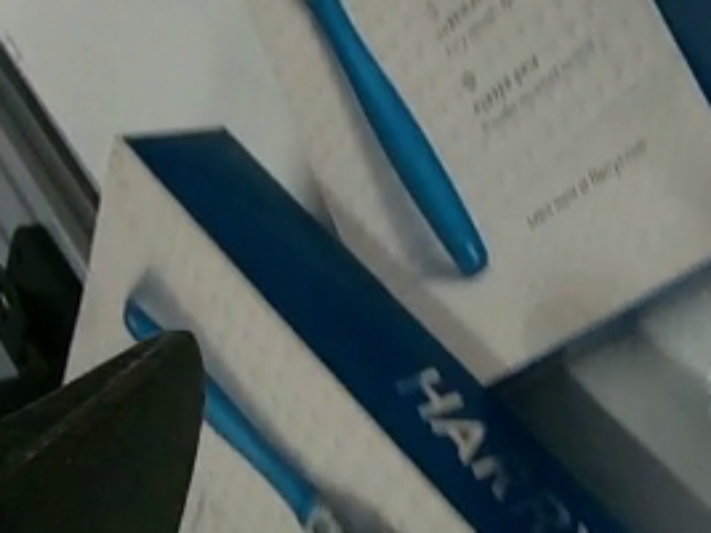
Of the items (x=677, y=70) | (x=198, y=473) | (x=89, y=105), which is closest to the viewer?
(x=677, y=70)

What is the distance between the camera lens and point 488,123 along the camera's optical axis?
0.749 ft

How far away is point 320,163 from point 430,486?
3.87 inches

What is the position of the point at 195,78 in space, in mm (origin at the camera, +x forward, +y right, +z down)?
(375, -56, -67)

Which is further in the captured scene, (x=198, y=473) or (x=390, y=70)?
(x=198, y=473)

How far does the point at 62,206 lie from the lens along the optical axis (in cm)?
48.1

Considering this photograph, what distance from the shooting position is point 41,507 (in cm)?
9.9

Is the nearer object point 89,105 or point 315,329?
point 315,329

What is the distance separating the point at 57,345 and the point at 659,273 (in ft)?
1.096

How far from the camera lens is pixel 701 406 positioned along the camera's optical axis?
0.237 m

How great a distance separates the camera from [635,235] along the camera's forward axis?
0.204 meters

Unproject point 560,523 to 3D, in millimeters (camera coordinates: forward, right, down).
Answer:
(215, 42, 53)

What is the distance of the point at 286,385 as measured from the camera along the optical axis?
0.791ft

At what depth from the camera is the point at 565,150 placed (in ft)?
0.701

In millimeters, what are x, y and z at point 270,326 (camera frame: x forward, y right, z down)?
(243, -19, 13)

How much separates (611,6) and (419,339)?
9.2cm

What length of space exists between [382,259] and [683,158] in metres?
0.091

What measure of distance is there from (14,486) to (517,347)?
0.154 meters

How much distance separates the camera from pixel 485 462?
0.222m

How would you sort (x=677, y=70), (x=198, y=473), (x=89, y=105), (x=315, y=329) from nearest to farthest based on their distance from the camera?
(x=677, y=70) < (x=315, y=329) < (x=198, y=473) < (x=89, y=105)

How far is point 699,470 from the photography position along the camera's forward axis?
241 millimetres

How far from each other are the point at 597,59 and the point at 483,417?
8.3 centimetres
